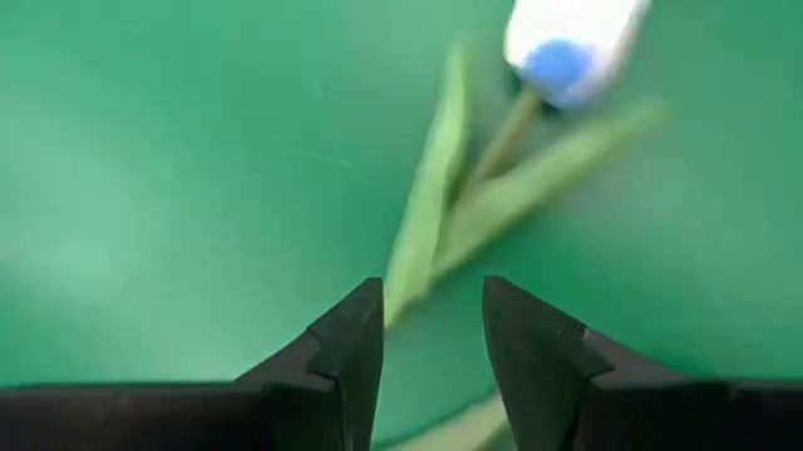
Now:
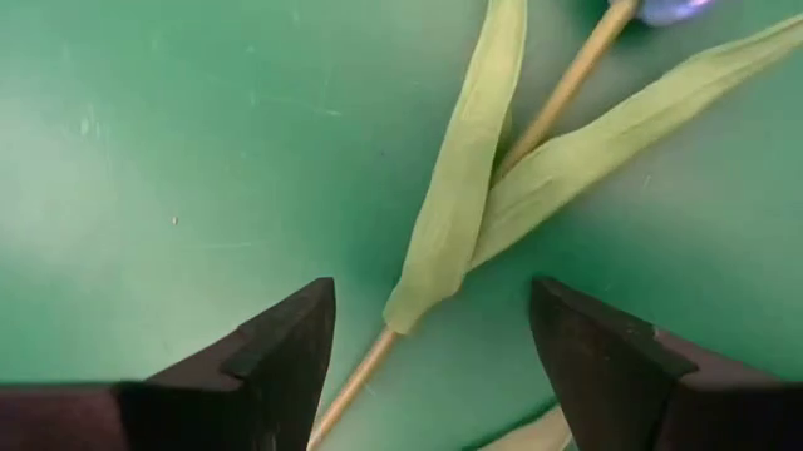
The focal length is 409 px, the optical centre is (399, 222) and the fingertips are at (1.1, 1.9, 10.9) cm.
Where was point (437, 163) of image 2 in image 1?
[410, 197]
